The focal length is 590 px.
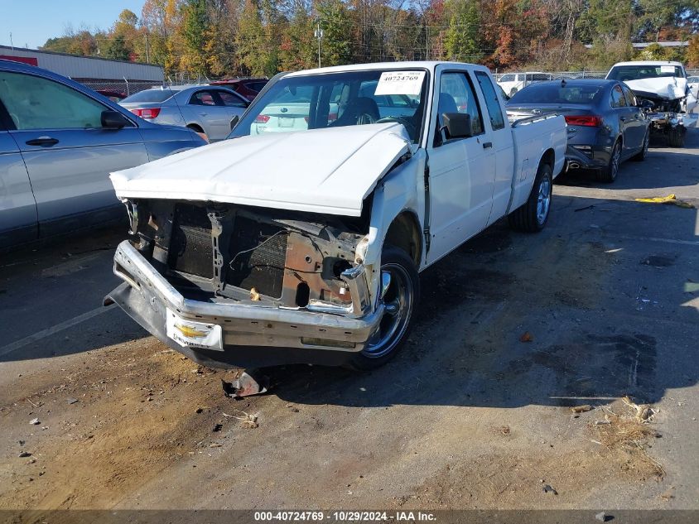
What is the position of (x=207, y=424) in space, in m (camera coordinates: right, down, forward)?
(-0.82, 0.93, 3.36)

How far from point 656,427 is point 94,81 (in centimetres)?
4731

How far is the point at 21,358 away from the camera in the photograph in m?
4.14

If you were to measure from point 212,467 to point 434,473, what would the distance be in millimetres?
1131

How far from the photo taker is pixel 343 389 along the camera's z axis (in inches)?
147

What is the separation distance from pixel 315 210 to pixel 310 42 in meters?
56.3

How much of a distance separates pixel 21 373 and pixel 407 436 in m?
2.63

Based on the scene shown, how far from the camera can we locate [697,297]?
5.22 m

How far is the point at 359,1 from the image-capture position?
59.9m

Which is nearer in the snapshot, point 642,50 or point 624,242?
point 624,242

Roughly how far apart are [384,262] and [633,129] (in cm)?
968

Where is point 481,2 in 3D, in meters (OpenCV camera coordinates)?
(12.96, -25.51, 57.51)

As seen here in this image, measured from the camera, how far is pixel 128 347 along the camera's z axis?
4.30m

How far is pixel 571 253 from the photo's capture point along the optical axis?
6.54 meters

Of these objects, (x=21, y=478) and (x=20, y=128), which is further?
(x=20, y=128)

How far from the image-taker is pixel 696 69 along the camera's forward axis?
3808 cm

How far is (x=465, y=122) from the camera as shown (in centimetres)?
441

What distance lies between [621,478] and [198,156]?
10.3 ft

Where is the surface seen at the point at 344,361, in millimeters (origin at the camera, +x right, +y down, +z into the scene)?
(-26, 577, 3402)

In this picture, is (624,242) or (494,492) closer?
(494,492)

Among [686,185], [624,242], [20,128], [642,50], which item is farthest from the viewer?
[642,50]

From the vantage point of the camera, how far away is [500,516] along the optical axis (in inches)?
105

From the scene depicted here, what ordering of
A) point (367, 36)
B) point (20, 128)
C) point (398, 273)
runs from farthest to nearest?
1. point (367, 36)
2. point (20, 128)
3. point (398, 273)
